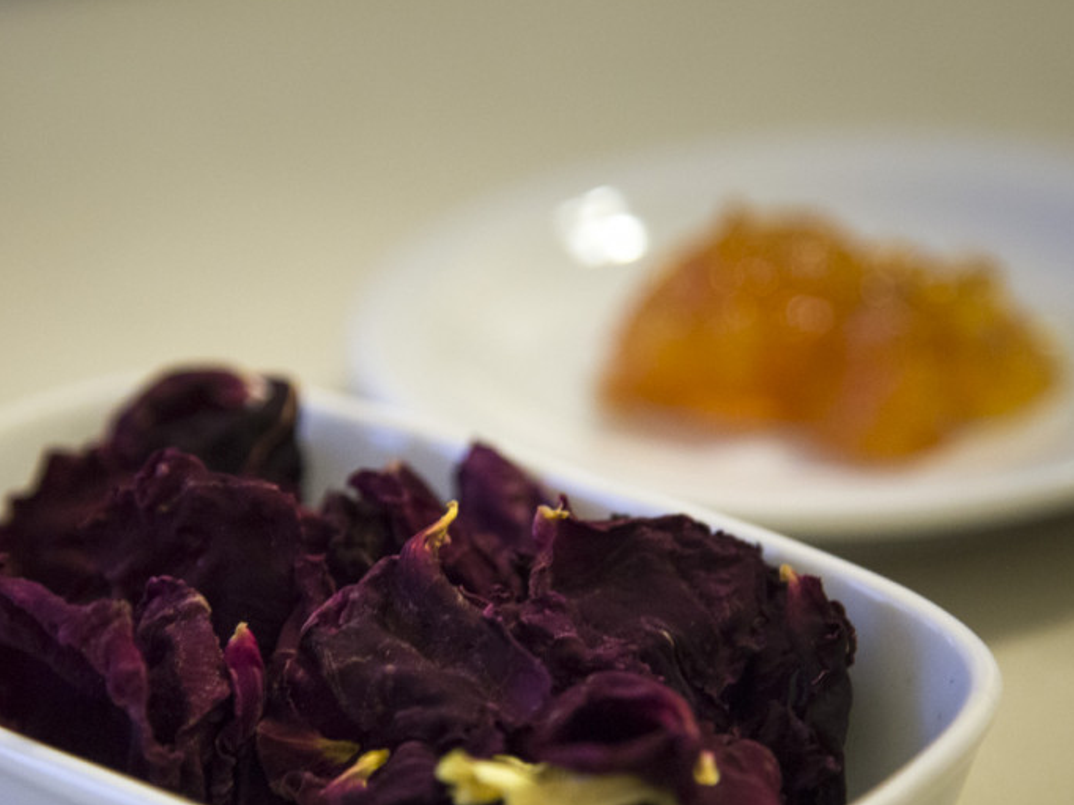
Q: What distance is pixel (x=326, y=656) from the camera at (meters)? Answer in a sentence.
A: Pixel (x=326, y=656) sits about 0.236 m away.
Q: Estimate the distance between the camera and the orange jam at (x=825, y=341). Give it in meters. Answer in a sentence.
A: It's about 0.344 m away.
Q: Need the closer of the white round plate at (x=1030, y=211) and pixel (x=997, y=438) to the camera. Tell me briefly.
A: Pixel (x=997, y=438), I think.
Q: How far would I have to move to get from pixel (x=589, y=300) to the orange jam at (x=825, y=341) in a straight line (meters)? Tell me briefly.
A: Best guess: 0.056 m.
